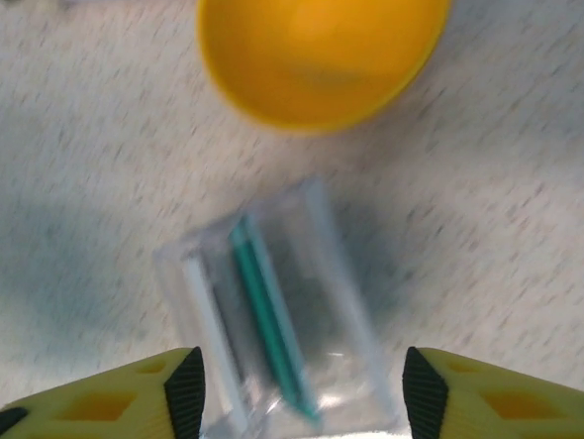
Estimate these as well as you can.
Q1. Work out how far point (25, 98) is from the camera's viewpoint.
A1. 0.298 meters

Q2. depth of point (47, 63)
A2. 0.291 meters

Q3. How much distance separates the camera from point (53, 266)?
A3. 0.284 meters

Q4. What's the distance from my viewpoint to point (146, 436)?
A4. 0.061 meters

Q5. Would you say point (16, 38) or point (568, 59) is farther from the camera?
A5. Point (16, 38)

